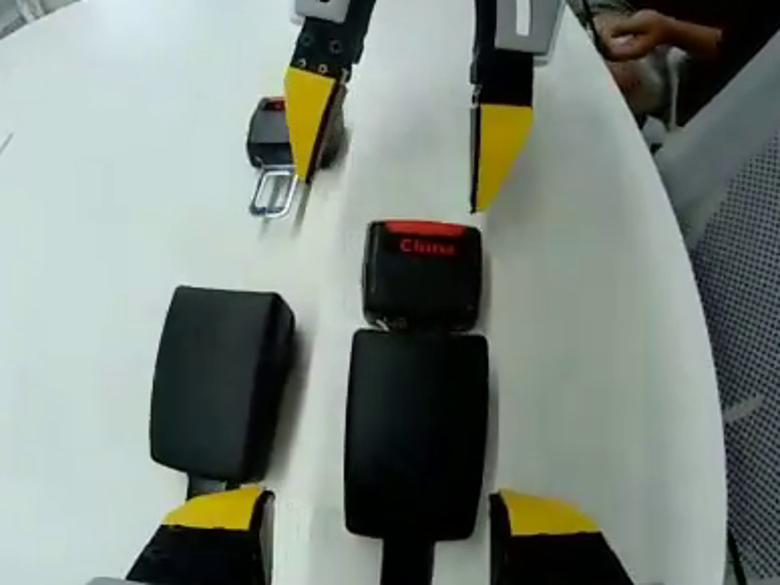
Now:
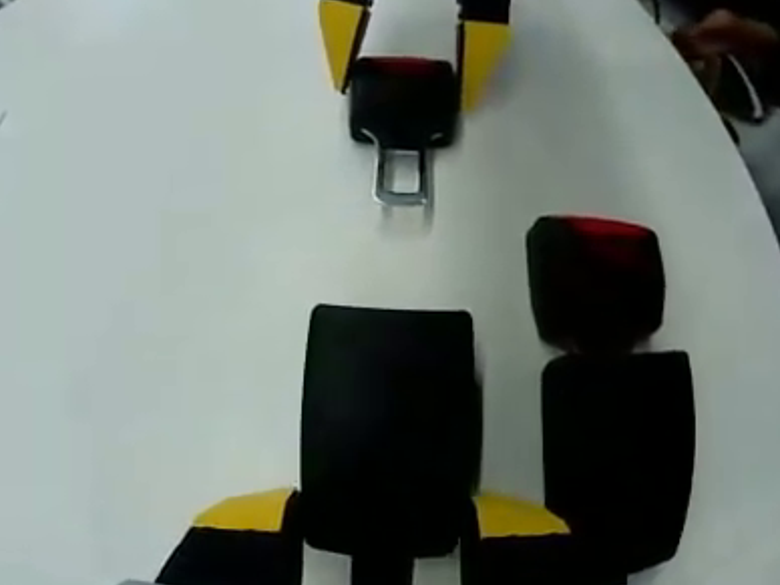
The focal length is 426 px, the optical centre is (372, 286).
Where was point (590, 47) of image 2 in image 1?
hidden
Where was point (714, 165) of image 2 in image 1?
[614, 175]
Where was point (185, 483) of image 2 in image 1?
[96, 419]
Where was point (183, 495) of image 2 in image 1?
[94, 428]
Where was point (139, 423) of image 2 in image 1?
[74, 374]
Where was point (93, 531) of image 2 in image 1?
[33, 455]
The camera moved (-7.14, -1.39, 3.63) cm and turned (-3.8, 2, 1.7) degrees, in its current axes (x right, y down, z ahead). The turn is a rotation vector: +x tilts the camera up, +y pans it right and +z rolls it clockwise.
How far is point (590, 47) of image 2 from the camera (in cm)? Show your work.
Same point in image 1: hidden, so can't triangulate
Depth ~ 23.8 cm
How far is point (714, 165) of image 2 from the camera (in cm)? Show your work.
Same point in image 1: (614, 175)
Lens distortion: too large to triangulate
Depth ~ 19.3 cm
